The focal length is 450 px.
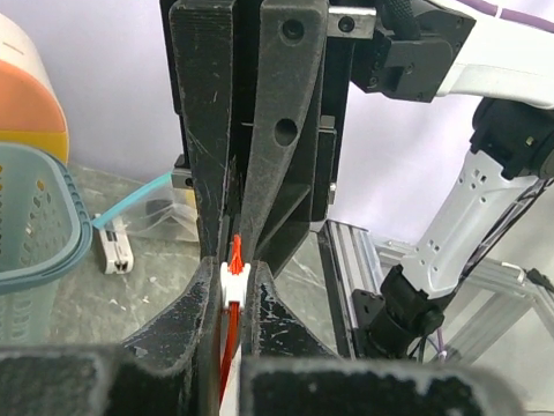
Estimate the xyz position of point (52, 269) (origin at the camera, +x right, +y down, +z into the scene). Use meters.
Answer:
(-0.185, 0.051, 0.362)

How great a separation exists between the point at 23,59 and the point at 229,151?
43.7 centimetres

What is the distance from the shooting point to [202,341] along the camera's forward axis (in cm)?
8.2

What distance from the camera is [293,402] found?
0.032 meters

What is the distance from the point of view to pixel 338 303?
733 mm

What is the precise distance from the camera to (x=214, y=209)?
0.158 m

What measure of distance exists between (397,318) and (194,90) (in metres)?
0.554

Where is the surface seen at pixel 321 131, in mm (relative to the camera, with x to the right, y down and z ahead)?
(18, -31, 187)

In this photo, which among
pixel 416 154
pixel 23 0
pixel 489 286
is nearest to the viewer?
pixel 23 0

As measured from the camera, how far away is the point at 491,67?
0.344m

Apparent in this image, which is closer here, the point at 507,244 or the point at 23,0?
the point at 23,0

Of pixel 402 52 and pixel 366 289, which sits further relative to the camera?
pixel 366 289

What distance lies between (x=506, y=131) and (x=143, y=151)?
1.921 ft

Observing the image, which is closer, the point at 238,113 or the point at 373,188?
the point at 238,113

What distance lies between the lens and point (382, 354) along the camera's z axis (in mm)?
660

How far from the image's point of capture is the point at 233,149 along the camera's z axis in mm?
166

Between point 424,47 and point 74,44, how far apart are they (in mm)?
612

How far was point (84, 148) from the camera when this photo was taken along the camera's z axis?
796 millimetres

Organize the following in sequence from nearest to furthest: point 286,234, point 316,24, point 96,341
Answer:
point 316,24, point 286,234, point 96,341

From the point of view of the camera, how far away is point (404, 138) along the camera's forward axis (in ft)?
2.711

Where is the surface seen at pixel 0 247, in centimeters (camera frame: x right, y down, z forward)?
(-33.0, 4.7, 52.2)

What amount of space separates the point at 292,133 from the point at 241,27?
41mm

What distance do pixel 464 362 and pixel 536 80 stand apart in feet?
3.371
